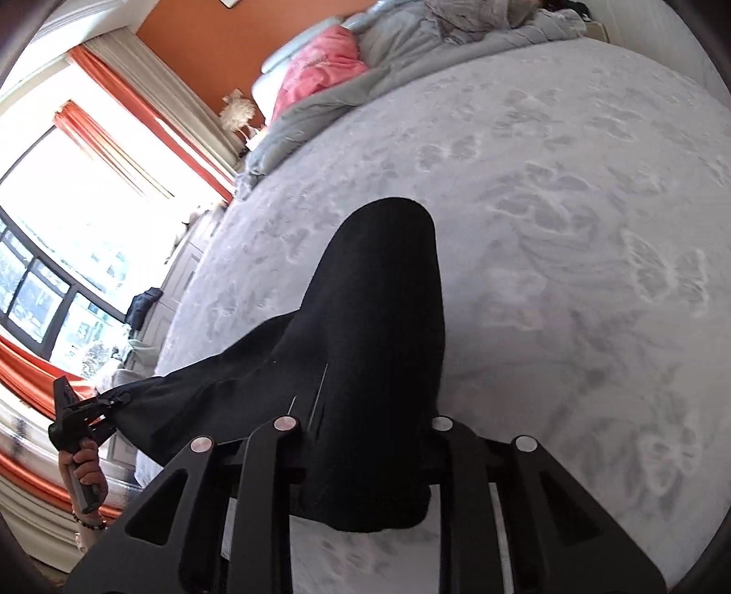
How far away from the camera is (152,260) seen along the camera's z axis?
1.861 m

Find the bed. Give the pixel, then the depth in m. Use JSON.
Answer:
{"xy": [570, 228], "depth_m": 0.230}

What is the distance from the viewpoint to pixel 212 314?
564 mm

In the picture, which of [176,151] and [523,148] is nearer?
[523,148]

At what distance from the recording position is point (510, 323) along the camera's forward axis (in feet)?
0.733

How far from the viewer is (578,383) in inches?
6.43

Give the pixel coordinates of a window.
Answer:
(55, 238)

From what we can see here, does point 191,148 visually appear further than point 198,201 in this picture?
No

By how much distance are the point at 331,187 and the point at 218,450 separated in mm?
575

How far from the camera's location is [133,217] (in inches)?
68.34

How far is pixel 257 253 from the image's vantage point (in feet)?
1.927

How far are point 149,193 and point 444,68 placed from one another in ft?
7.823

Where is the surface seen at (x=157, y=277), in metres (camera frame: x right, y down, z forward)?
(-1.388, -0.129, 1.532)

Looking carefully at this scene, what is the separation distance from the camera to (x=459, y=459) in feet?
0.207

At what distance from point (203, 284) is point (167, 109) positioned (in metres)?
1.749

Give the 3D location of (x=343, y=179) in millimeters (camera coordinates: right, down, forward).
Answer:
(-43, -249, 563)

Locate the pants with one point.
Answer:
(384, 320)

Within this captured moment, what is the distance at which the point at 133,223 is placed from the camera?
1.744 meters

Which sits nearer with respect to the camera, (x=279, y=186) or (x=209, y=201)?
(x=279, y=186)

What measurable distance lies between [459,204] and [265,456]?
35.2 centimetres
